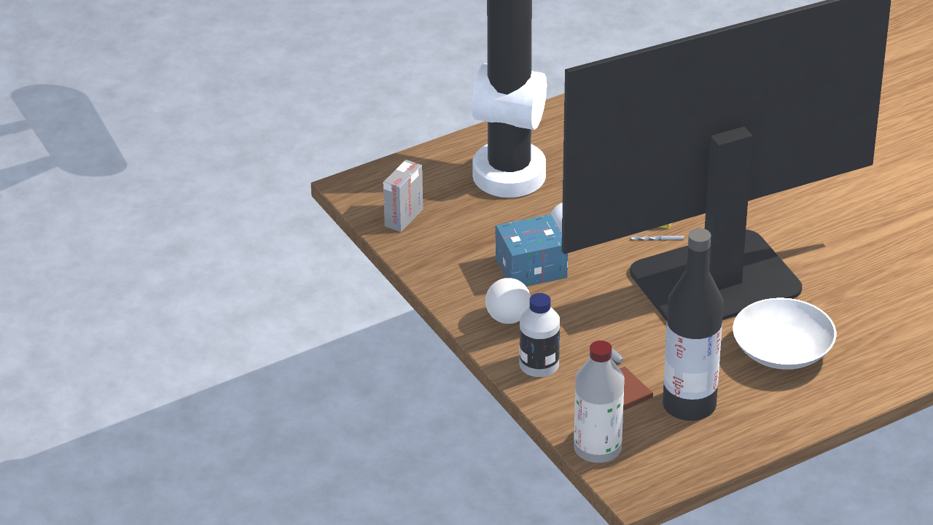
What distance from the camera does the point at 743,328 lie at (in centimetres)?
378.5

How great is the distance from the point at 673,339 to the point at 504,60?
0.580 metres

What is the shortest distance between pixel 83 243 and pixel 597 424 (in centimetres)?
183.2

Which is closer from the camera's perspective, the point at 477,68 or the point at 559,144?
the point at 559,144

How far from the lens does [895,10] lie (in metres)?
4.469

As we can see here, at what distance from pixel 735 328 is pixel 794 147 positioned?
279mm

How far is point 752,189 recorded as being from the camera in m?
3.815

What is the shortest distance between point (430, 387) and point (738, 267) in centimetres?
105.0

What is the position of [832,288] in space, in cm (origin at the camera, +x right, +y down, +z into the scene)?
(54.4, 3.8, 388.7)

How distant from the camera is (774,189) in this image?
383.4cm

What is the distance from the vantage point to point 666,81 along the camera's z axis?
3620 millimetres

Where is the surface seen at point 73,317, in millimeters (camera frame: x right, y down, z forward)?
(-741, 104, 4938)

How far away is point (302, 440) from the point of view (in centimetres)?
466.5

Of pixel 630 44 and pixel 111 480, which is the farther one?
pixel 630 44

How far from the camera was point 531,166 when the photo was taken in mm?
4071

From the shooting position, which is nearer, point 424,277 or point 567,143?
point 567,143

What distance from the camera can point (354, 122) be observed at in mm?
5423
